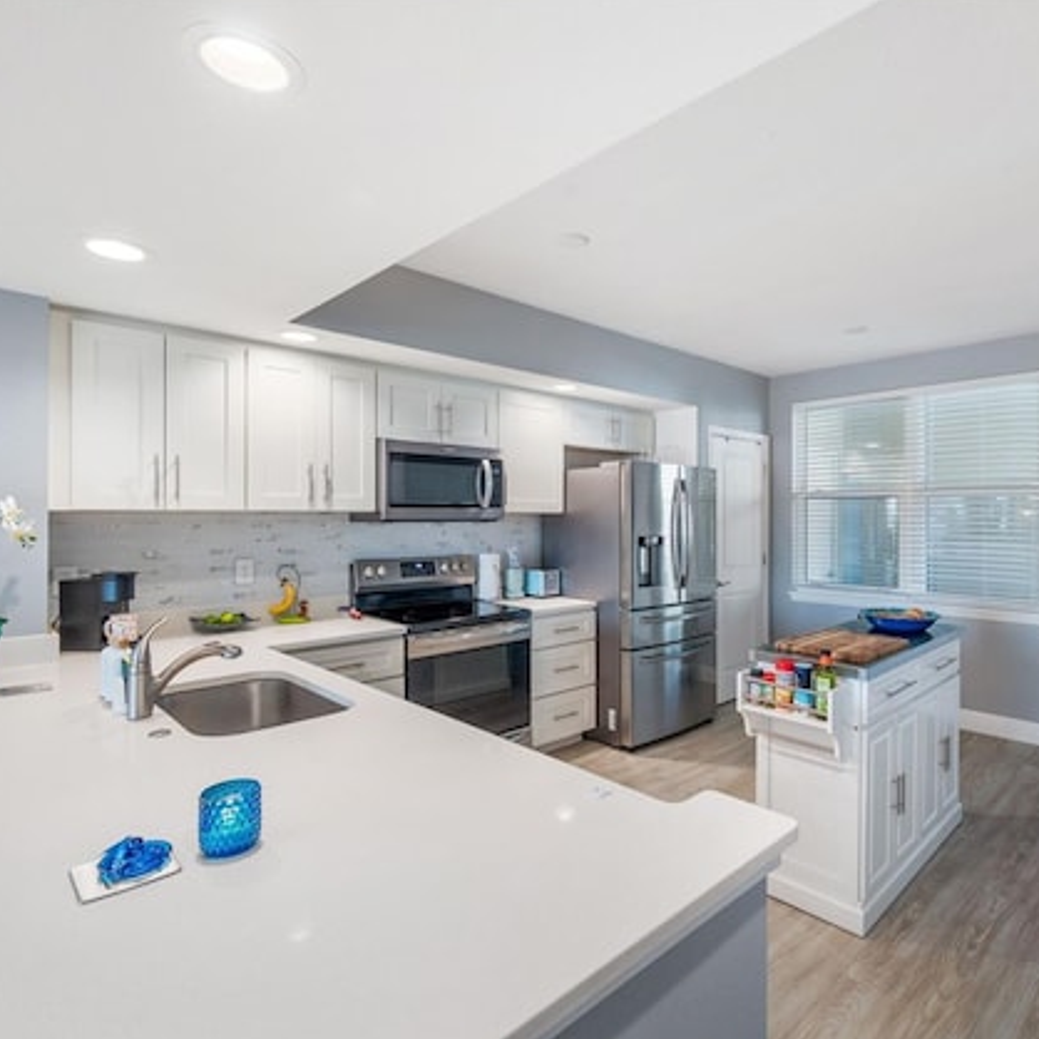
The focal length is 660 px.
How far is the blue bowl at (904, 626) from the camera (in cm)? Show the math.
Opposite edges: (860, 618), (937, 620)
True size: about 32.7 cm
Size in pixels = sqrt((937 - 860)^2 + (620 - 618)^2) = 77 px
Depth = focal length * true size / size in pixels = 660 * 32.7 / 77 = 280.3 cm
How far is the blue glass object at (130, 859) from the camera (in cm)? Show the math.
Opposite edges: (96, 867), (172, 846)
True size: about 11.7 cm
Size in pixels = sqrt((172 - 96)^2 + (867 - 846)^2) = 79 px
Depth = focal length * true size / size in pixels = 660 * 11.7 / 79 = 97.7 cm
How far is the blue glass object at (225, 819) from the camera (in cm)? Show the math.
Opposite edges: (230, 778), (230, 859)
True size: about 12.7 cm
Size in pixels = 859 - 778 = 81 px
Depth = focal length * true size / size in pixels = 660 * 12.7 / 81 = 103.5 cm
